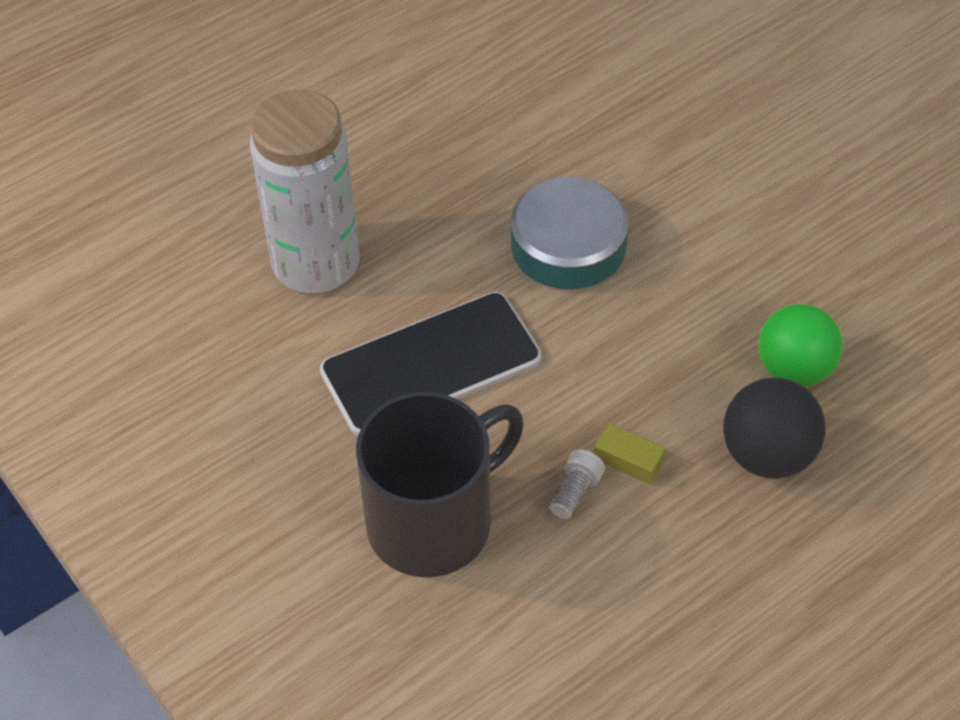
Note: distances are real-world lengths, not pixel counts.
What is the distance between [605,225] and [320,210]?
209mm

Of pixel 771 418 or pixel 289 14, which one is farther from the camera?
pixel 289 14

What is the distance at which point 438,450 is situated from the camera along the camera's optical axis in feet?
3.751

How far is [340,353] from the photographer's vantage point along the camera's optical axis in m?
1.216

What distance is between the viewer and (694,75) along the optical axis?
4.532 feet

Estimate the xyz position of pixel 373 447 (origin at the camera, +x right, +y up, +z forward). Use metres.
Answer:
(-0.068, -0.056, 1.106)

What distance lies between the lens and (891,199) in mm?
1303

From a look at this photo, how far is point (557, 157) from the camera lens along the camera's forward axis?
1.332 m

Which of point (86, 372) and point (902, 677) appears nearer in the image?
point (902, 677)

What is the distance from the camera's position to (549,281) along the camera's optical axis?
1.248 m

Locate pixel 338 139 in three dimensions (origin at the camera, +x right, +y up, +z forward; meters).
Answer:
(-0.094, 0.146, 1.153)

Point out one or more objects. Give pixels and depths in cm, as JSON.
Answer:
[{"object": "block", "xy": [630, 453], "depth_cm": 115.4}, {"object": "can", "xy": [569, 233], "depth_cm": 124.2}]

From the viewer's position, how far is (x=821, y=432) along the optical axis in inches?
44.32

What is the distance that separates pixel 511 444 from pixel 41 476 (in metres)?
0.318

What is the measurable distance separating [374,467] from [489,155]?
0.319 metres

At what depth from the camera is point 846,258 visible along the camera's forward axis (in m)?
1.270

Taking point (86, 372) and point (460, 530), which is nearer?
point (460, 530)

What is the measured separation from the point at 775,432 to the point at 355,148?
0.421 metres
